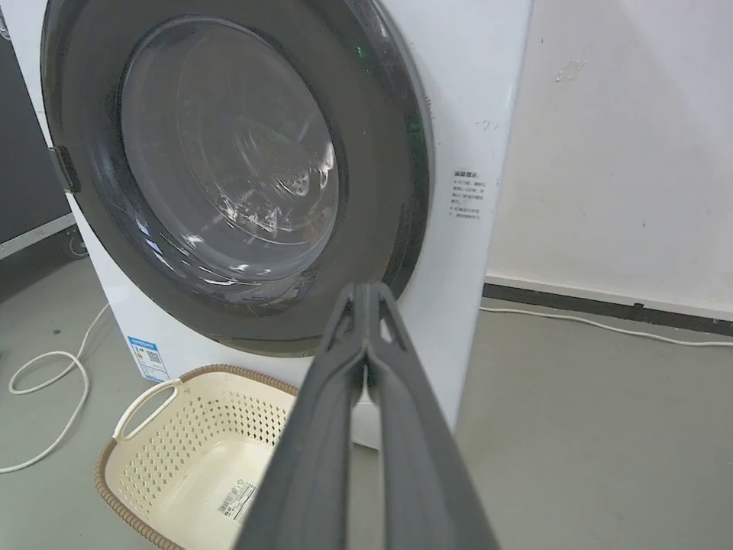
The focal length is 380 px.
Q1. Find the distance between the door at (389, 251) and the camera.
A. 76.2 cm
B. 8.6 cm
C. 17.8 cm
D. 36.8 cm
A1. D.

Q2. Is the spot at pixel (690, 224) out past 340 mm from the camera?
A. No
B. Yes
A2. B.

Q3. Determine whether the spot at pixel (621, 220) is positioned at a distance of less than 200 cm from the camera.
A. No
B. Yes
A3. B.

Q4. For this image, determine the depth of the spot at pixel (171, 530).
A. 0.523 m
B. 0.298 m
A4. A.

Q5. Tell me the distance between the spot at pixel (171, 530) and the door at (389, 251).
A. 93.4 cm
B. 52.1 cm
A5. B.

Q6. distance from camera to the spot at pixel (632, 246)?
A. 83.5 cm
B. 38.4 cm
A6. A.

